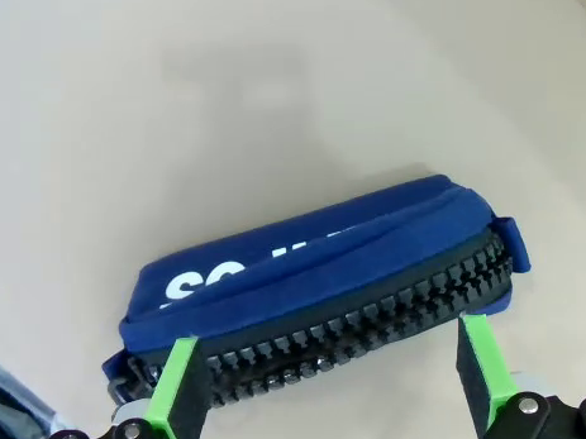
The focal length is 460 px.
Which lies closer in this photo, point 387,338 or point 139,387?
point 387,338

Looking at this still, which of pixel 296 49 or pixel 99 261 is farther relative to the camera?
pixel 99 261

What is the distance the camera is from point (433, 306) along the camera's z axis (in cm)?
18.9

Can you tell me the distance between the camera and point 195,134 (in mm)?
264

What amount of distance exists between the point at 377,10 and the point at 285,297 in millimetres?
173

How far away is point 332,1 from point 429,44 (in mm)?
63

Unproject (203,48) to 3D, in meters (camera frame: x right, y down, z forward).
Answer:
(-0.053, -0.099, 0.252)

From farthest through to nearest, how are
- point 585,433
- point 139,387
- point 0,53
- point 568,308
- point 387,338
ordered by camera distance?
point 568,308 > point 0,53 > point 139,387 > point 387,338 > point 585,433

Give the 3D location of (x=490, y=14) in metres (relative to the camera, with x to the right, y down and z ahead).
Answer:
(0.121, -0.127, 0.246)

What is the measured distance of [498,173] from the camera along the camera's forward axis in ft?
0.892

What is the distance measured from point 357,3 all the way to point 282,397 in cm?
26.4

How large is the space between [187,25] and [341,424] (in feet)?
0.949

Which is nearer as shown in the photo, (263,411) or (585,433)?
(585,433)

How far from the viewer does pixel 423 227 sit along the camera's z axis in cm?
20.2

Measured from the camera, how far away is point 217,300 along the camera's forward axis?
201mm

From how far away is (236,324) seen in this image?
19.1cm

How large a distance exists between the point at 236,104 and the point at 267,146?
0.031m

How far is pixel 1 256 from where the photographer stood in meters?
0.282

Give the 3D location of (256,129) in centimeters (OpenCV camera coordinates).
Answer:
(-2.2, -5.2, 26.4)

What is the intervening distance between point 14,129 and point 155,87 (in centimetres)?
10.4

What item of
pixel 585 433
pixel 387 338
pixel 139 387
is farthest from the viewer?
pixel 139 387

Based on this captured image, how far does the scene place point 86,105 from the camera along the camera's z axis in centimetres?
25.9

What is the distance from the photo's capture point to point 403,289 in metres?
0.188
